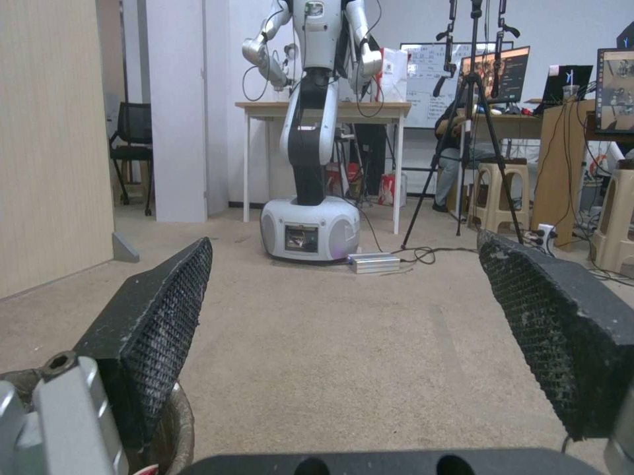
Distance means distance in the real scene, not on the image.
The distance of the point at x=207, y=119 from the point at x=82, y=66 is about 3.5ft.
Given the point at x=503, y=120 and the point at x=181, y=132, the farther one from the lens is the point at x=503, y=120.
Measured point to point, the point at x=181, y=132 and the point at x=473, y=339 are 6.5ft apart.
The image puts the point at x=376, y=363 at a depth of 2.6ft.
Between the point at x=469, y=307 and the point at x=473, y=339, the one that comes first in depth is the point at x=473, y=339.
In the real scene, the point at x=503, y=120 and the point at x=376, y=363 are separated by 7.8ft, point to point.
